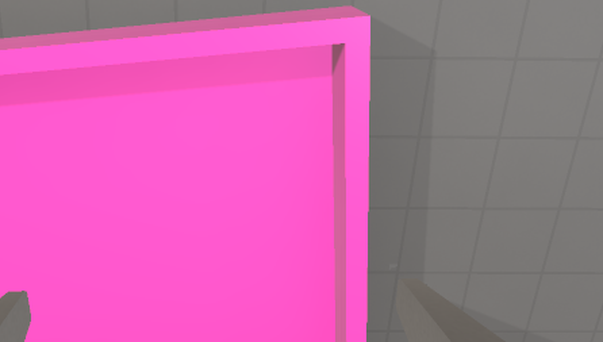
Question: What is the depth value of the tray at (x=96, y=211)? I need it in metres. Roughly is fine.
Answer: 0.15 metres.

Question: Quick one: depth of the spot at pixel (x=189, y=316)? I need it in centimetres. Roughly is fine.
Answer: 17 centimetres.

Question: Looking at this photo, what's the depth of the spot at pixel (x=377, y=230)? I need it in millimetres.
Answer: 175 millimetres.

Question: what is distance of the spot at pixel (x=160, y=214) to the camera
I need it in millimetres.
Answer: 157 millimetres.

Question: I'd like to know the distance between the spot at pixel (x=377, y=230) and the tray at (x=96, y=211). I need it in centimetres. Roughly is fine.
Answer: 9 centimetres.

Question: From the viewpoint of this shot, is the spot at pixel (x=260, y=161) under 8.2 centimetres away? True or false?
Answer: False.

